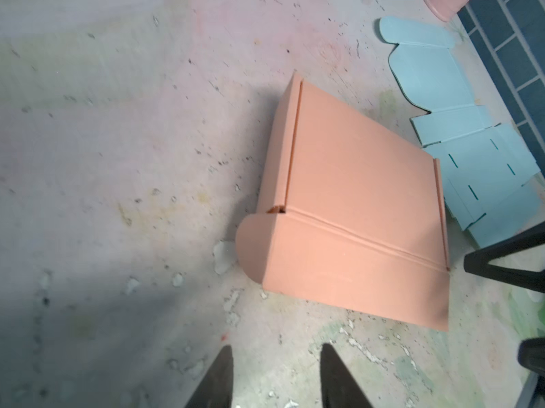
<question>the depth at the spot at pixel (137, 21) (centimeters)? Just the number.</question>
<answer>18.1</answer>
<question>How much deeper does the spot at pixel (375, 152) sit in the image than the spot at pixel (61, 162) (centimeters)? Just the number.</question>
<answer>4.3</answer>
<question>How far is it from the spot at pixel (61, 162) over to the spot at pixel (375, 152) (centimeters)? Just the number.</question>
<answer>20.1</answer>
<question>Quick one: depth of the spot at pixel (153, 371) (centimeters)? Just the number.</question>
<answer>11.6</answer>
<question>Depth estimate for the spot at pixel (211, 326), please. Report lengths in centimeters. Just the number.</question>
<answer>13.4</answer>
<question>Determine the distance from the spot at pixel (137, 21) to the spot at pixel (184, 223). Report lengths in centimeters. Just the number.</question>
<answer>14.8</answer>
<question>Check whether the distance from the camera to the spot at pixel (151, 258) is below 7 cm. (Y/N)</question>
<answer>N.</answer>
